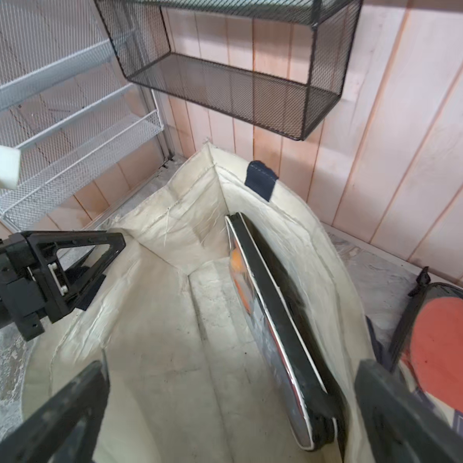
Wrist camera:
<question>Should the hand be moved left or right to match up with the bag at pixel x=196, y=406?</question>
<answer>left</answer>
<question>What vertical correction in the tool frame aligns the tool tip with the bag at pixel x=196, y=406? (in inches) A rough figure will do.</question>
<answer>down 10</answer>
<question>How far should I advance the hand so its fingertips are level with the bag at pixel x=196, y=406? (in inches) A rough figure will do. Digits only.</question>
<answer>6</answer>
